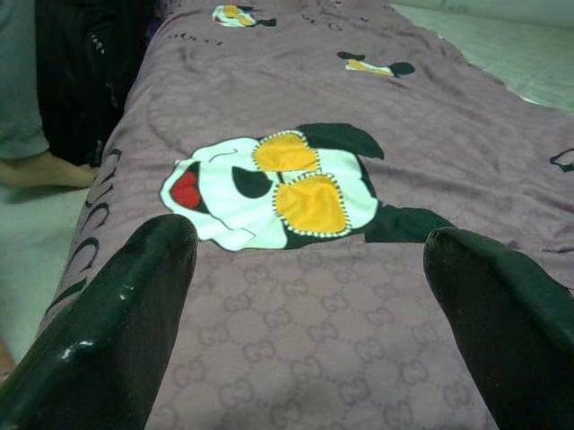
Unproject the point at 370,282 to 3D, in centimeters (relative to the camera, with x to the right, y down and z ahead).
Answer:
(5.1, 4.4, 23.0)

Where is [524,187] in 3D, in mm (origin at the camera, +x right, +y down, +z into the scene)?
(247, -27, 383)

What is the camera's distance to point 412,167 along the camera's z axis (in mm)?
355

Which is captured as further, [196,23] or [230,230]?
[196,23]

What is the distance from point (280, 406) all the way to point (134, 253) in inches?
5.01

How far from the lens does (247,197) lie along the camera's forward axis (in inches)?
12.28

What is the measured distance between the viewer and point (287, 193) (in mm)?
320

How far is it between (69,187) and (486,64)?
1.054 metres

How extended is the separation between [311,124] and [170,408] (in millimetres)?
344

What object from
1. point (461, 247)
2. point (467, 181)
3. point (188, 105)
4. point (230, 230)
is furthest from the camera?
point (188, 105)

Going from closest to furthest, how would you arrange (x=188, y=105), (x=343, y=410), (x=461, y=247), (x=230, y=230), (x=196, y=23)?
(x=461, y=247)
(x=343, y=410)
(x=230, y=230)
(x=188, y=105)
(x=196, y=23)

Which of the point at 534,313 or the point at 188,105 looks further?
the point at 188,105

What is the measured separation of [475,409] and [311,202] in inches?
7.25

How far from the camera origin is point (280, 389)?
0.172 m

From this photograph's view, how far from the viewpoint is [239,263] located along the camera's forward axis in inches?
9.42

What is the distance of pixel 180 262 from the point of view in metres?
0.088

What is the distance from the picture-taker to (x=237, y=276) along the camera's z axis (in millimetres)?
227

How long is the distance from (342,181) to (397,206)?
55 millimetres

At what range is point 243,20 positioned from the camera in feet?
2.527

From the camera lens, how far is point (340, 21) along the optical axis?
2.791 ft

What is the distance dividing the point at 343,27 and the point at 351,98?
0.400 meters

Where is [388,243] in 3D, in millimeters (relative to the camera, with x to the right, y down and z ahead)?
(70, 21, 257)
